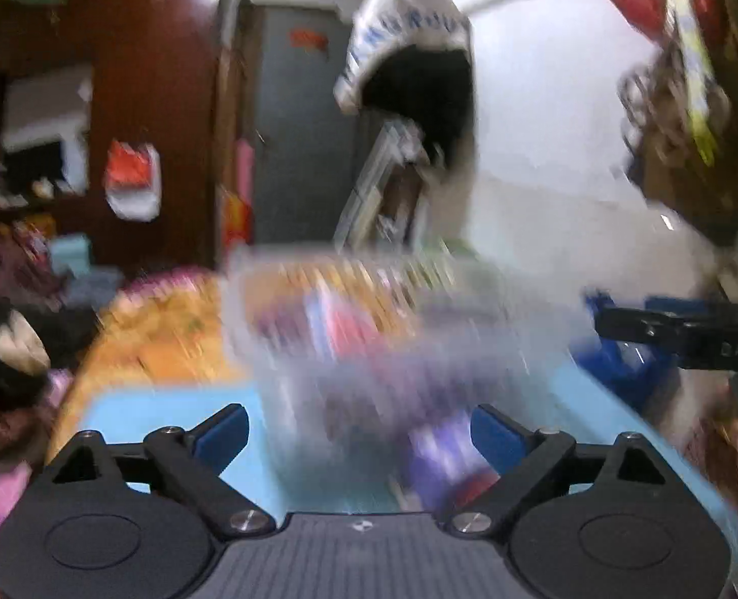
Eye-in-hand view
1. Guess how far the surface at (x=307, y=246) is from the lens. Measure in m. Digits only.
2.78
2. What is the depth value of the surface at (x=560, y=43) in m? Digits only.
0.81
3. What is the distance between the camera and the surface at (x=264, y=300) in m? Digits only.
0.34
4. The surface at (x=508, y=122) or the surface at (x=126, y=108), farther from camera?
surface at (x=126, y=108)
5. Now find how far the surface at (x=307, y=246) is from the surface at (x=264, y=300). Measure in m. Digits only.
2.50
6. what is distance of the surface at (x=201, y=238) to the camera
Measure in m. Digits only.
2.23
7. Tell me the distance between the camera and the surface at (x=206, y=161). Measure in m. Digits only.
2.15
